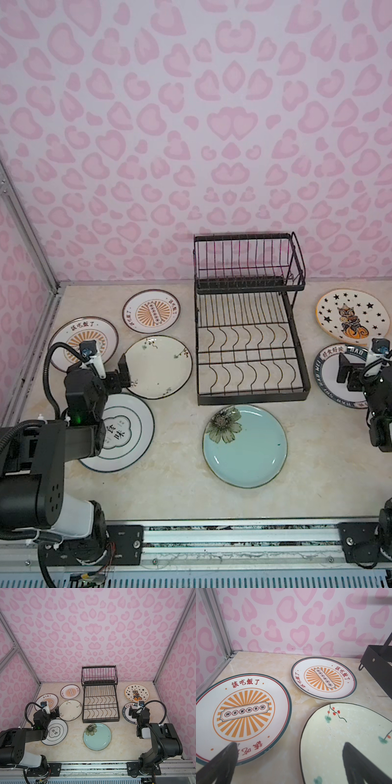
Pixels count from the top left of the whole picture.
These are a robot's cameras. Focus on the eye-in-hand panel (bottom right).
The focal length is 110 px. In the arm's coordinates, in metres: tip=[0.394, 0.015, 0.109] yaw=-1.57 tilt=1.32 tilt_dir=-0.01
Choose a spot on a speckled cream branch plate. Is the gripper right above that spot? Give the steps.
Speckled cream branch plate: pixel (356, 740)
Where the gripper would land: (284, 779)
Offset right in the image ≈ 0.129 m
Offset up in the image ≈ 0.049 m
Image right, in the arm's axes = (cos(yaw), sin(yaw)) = (cos(-1.57), sin(-1.57)) = (0.001, -1.000)
Image up, in the arm's axes = (-sin(yaw), cos(yaw)) = (1.000, 0.001)
Move = offset right · image right + offset up · image up = 0.129 · (0.001, -1.000) + 0.049 · (1.000, 0.001) = (0.049, -0.129) m
Goal = tip + move = (0.394, 0.015) + (0.049, -0.129) = (0.443, -0.114) m
Distance to move = √(0.049² + (-0.129)²) = 0.138 m
Lined up (within 0.02 m)? 0.138 ≥ 0.02, so no
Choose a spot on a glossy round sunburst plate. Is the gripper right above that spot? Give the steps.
Glossy round sunburst plate: pixel (236, 717)
Where the gripper would land: (284, 779)
Offset right in the image ≈ -0.100 m
Offset up in the image ≈ 0.094 m
Image right, in the arm's axes = (cos(yaw), sin(yaw)) = (cos(-1.57), sin(-1.57)) = (0.001, -1.000)
Image up, in the arm's axes = (-sin(yaw), cos(yaw)) = (1.000, 0.001)
Move = offset right · image right + offset up · image up = -0.100 · (0.001, -1.000) + 0.094 · (1.000, 0.001) = (0.094, 0.100) m
Goal = tip + move = (0.394, 0.015) + (0.094, 0.100) = (0.488, 0.115) m
Distance to move = √(0.094² + 0.100²) = 0.137 m
Lined up (within 0.02 m)? 0.137 ≥ 0.02, so no
